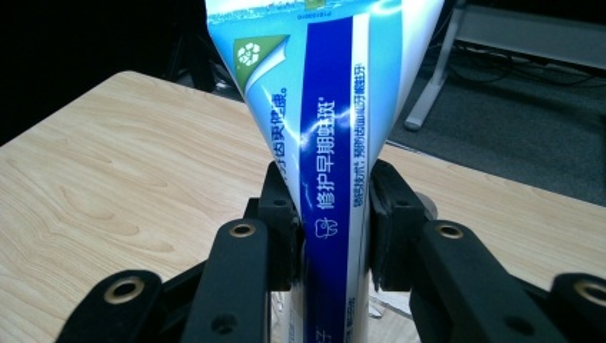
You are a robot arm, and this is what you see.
Q: Which has the larger depth value, point <270, 183> or point <146, 15>? Tell me briefly.
A: Point <146, 15> is more distant.
Q: closer to camera: point <450, 170> or point <313, 255>? Tell me briefly.
A: It's point <313, 255>.
Q: is point <605, 215> behind point <388, 120> depth-wise
True or false?
A: True
Q: In this picture, how far from the camera is point <163, 226>? Tell me briefly.
A: It's about 13.3 inches away.
Q: Compute the norm of the vector from point <605, 215> to point <450, 170>. Tell me briefly.
A: About 5.9 inches, straight-line.
